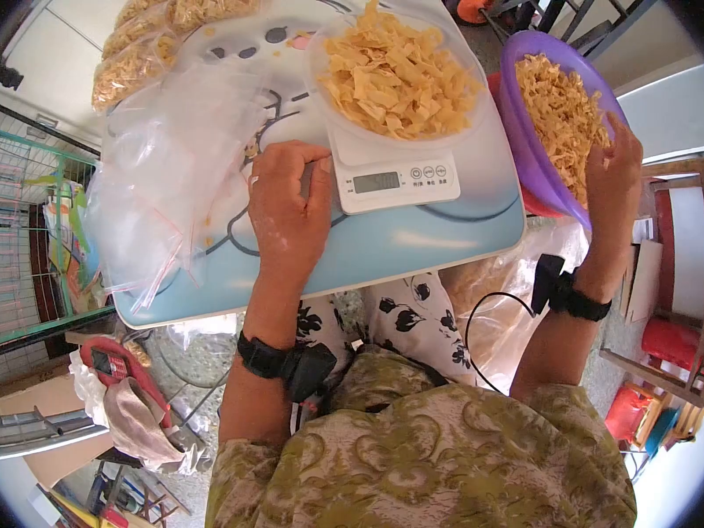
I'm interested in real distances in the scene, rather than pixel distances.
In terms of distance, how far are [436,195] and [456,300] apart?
0.279m

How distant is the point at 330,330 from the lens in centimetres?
37.2

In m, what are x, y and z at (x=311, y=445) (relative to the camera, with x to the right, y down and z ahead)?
(-0.038, 0.173, 0.214)

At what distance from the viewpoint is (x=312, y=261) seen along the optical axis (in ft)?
0.784

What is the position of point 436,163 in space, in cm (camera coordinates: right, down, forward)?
(9.3, -11.0, 27.3)

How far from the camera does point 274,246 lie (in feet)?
0.744

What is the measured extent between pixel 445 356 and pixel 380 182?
26.4 centimetres

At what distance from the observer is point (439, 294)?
0.382 metres

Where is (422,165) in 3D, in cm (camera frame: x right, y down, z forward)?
(7.7, -10.6, 27.3)

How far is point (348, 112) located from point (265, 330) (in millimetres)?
206

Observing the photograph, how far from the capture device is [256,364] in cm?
24.5

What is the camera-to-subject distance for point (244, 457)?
216 millimetres

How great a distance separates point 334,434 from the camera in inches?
8.97

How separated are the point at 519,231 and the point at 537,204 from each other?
5.75 inches

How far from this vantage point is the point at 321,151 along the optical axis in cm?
25.4

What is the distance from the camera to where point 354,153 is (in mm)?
239

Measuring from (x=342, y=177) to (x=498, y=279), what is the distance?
378 mm
